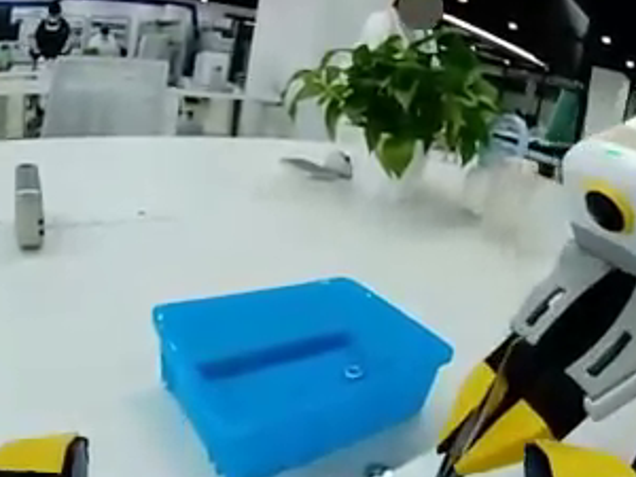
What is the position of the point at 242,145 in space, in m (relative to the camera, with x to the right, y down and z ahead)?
(-0.194, -0.240, 1.128)

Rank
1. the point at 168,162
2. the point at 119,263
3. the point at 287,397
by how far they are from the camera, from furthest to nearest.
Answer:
the point at 168,162 > the point at 119,263 > the point at 287,397

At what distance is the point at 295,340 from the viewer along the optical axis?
0.35 metres

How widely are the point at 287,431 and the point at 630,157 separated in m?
0.20

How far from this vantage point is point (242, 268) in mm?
470

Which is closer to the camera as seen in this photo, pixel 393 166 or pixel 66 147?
pixel 393 166

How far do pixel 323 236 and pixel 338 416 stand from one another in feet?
1.24

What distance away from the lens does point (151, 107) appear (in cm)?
158.8

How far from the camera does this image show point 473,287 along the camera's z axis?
52.0 cm

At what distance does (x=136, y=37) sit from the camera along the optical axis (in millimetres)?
4448

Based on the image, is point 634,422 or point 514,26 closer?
point 634,422

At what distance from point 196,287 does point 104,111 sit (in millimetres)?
1362

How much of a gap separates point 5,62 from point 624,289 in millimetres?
5474

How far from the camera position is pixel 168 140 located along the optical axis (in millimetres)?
1058

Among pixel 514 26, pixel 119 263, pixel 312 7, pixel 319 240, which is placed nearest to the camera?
pixel 119 263

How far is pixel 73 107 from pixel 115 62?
0.761ft

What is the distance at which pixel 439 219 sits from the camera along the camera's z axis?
2.523 ft

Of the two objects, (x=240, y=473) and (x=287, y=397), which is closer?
(x=240, y=473)

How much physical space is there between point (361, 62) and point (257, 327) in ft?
1.89

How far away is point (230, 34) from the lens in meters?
4.80

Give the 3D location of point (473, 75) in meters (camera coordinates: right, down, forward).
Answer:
(0.278, -0.289, 0.724)

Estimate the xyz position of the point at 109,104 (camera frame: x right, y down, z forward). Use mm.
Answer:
(-778, -496, 1487)

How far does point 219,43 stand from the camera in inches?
187.64
